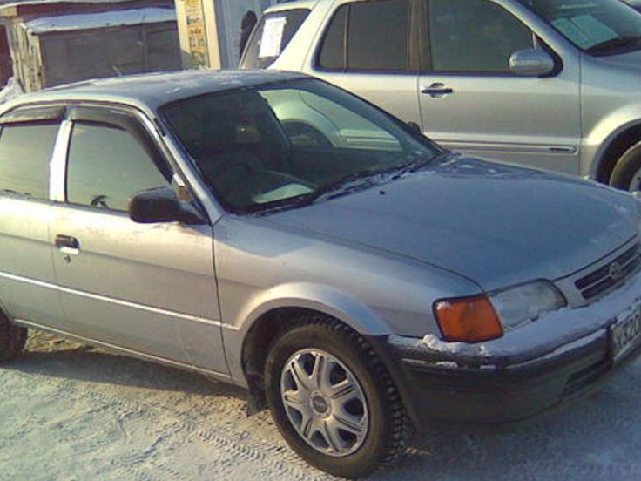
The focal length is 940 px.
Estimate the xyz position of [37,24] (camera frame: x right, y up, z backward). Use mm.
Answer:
(-5951, 4536, -19789)

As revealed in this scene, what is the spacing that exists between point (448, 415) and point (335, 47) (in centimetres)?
421

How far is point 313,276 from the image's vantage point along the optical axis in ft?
11.3

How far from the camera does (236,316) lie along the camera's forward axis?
147 inches

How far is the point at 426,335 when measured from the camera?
320 centimetres

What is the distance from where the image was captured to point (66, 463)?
12.9 feet

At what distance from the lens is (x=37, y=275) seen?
4583 millimetres

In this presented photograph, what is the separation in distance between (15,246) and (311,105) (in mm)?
1640

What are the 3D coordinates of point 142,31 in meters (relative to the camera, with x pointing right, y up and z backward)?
(-3.85, 4.51, -20.33)

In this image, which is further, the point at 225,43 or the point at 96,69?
the point at 96,69

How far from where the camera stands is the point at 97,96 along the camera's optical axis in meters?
4.46

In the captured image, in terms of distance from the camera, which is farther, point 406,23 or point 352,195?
point 406,23

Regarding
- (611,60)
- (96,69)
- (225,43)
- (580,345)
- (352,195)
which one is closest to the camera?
(580,345)

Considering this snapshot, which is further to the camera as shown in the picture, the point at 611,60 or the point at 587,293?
the point at 611,60

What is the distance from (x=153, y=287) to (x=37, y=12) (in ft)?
66.7

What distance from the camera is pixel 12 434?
168 inches

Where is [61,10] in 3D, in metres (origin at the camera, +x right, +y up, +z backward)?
(-6.33, 5.60, -22.97)

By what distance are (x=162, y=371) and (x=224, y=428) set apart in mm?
836

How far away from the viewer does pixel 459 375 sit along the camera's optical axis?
316 cm

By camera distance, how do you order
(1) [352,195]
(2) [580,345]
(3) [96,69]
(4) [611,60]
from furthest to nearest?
(3) [96,69]
(4) [611,60]
(1) [352,195]
(2) [580,345]

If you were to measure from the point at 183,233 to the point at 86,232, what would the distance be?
2.05 feet

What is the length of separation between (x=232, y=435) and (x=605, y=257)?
5.69ft

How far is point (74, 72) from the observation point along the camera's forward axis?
65.6ft
